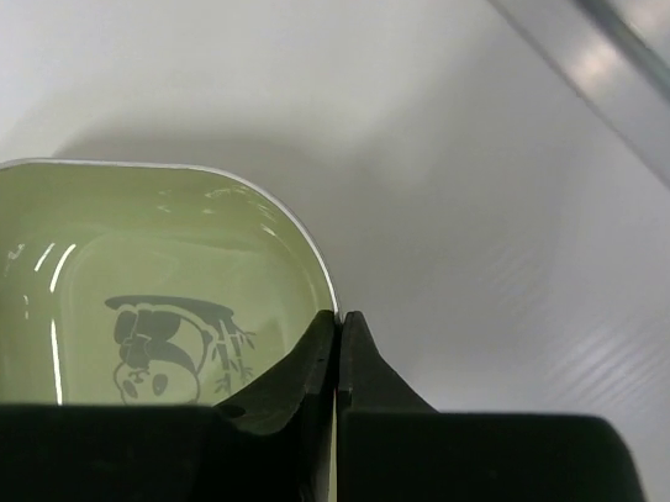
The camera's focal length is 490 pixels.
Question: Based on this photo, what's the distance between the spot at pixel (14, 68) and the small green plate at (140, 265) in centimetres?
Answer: approx. 8.6cm

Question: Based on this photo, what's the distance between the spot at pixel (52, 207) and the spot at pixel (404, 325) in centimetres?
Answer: approx. 13.0cm

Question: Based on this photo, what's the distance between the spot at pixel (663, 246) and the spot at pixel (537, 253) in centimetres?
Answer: approx. 4.4cm

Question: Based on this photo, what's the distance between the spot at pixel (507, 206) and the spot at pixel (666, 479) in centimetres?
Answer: approx. 11.6cm

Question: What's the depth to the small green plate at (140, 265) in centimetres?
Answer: approx. 17.9cm

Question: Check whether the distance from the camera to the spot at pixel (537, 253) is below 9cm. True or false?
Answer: false

